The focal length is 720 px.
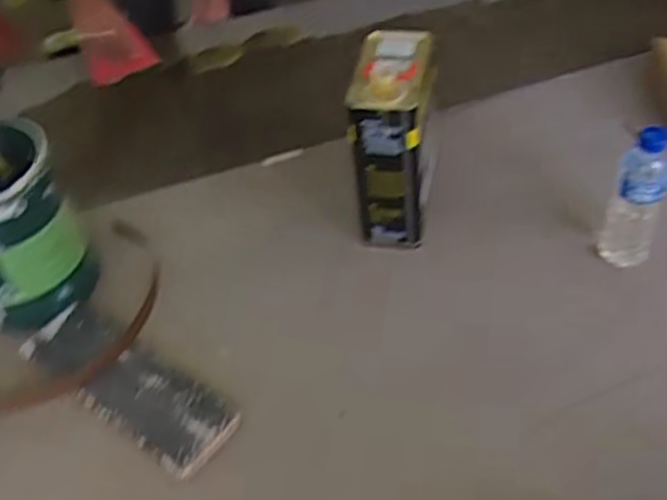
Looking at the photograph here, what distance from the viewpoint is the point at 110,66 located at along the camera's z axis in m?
1.330

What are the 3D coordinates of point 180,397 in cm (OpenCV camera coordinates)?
(-17.7, 17.0, 85.6)

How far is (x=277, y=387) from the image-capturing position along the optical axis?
842 mm

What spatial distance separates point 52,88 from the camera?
159.0cm

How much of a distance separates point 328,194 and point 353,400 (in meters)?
0.360

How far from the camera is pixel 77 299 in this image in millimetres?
966

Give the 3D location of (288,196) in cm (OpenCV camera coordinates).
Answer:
(-6.6, -8.0, 108.4)

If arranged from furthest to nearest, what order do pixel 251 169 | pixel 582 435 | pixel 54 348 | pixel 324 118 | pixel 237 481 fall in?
pixel 324 118
pixel 251 169
pixel 54 348
pixel 582 435
pixel 237 481

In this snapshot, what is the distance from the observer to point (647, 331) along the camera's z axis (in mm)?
956

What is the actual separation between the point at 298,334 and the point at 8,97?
41.89 inches

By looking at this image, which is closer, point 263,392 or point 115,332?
point 263,392

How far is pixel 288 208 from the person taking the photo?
1074 mm

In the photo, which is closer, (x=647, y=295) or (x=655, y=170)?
(x=655, y=170)

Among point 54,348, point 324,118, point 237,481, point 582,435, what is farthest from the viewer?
point 324,118

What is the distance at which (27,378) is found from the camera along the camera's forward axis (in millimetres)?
899

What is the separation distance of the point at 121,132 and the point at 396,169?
0.553 m

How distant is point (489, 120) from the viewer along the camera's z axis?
3.745 ft

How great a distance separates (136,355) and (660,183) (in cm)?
65.9

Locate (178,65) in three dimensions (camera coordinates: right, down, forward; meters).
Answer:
(-0.270, -0.323, 1.278)

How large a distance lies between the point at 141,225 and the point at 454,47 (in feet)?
2.087

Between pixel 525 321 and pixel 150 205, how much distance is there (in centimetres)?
55.4

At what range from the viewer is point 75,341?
36.53 inches

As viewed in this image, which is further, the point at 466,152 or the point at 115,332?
the point at 466,152
